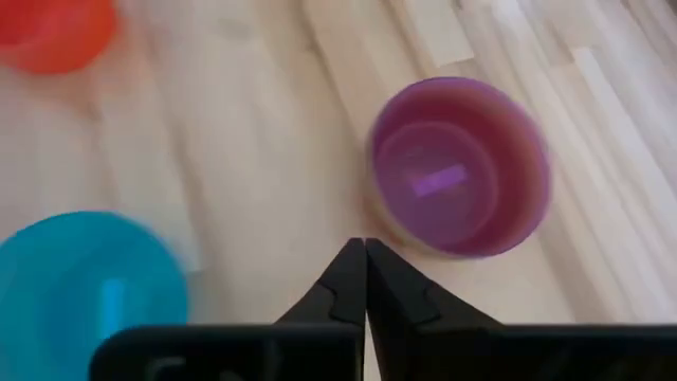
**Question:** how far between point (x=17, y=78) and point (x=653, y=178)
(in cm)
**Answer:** 54.7 centimetres

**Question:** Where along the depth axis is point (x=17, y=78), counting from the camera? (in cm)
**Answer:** 27.3 centimetres

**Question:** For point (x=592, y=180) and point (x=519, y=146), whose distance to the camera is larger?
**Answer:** point (x=592, y=180)

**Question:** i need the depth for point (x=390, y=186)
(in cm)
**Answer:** 26.2 centimetres

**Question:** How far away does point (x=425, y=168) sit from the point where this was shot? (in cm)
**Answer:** 26.7 centimetres

